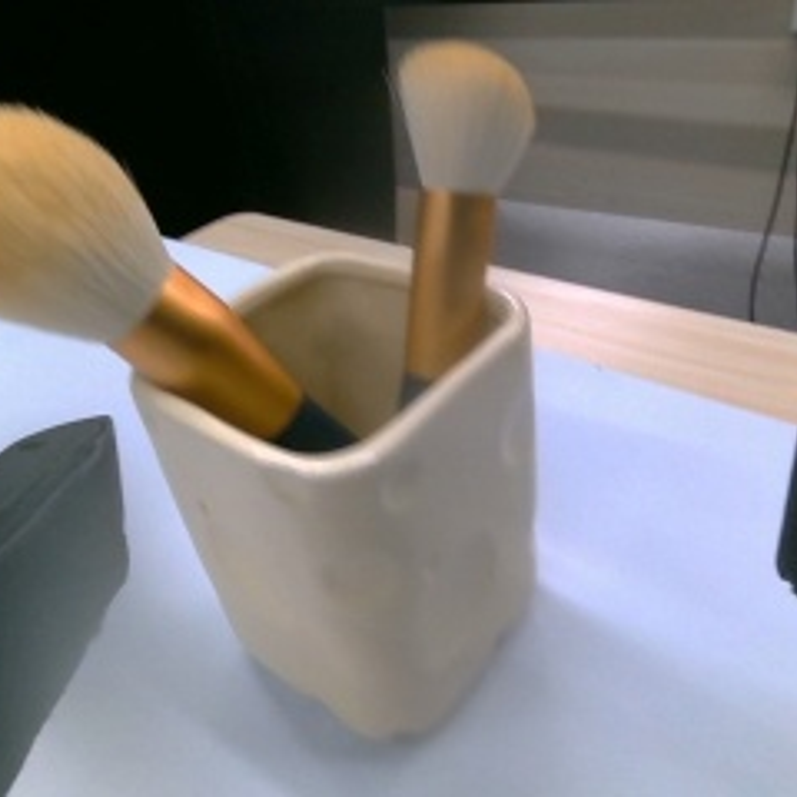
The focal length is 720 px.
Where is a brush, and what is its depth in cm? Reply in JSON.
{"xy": [24, 210], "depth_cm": 14.4}
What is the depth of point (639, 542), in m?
0.252
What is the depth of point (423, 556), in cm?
16.5
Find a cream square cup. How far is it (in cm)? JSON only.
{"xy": [366, 539], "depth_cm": 15.2}
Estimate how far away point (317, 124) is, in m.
1.170
